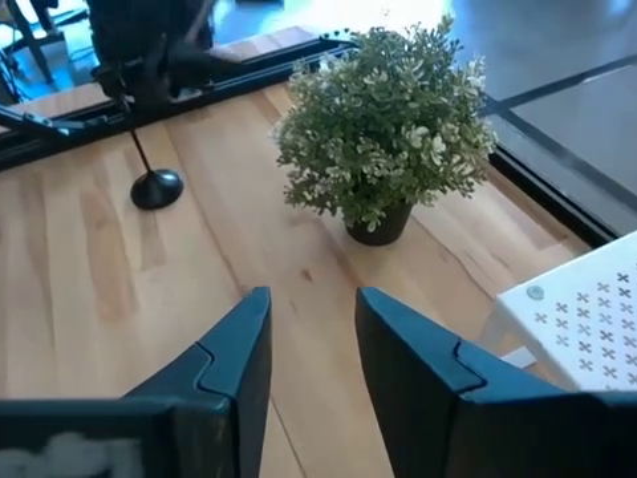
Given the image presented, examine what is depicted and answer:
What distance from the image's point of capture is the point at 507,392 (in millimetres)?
62

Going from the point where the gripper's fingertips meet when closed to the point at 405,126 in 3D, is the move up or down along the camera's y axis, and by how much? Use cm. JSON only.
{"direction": "up", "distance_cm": 10.2}

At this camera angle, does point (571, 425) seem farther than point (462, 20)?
No

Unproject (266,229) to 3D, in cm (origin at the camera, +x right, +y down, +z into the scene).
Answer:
(-6.2, -1.2, 50.1)

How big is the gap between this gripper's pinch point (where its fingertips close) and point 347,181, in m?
0.251

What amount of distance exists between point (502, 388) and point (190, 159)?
1.900 feet

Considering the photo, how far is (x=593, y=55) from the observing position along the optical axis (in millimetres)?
2433

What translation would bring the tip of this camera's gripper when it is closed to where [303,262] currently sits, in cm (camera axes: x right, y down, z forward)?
(-1.8, 0.7, 35.9)

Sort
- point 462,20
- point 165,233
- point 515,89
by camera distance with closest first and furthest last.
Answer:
point 165,233
point 515,89
point 462,20

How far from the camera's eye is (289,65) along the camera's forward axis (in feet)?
2.346

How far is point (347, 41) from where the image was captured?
74.2cm

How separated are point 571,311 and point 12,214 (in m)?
0.611

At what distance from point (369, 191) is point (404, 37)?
0.405 ft

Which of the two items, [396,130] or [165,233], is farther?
[165,233]

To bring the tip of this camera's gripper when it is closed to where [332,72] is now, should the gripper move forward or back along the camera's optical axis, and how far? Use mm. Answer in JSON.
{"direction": "forward", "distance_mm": 221}

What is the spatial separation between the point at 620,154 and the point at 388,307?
2209 mm

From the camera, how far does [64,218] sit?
520mm

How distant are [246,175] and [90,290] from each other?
23.5 centimetres

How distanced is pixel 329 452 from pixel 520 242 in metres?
0.297

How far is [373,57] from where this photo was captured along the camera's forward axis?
0.342m

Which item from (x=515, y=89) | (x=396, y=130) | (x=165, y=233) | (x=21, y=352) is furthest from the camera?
(x=515, y=89)

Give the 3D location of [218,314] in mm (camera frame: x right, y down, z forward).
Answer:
(-101, 75, 427)

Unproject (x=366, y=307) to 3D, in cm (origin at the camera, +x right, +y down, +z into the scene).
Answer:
(1.1, 1.6, 10.3)

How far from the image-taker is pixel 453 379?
0.218ft

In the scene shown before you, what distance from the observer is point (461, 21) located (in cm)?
281.2

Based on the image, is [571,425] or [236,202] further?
[236,202]

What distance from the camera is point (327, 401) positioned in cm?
37.0
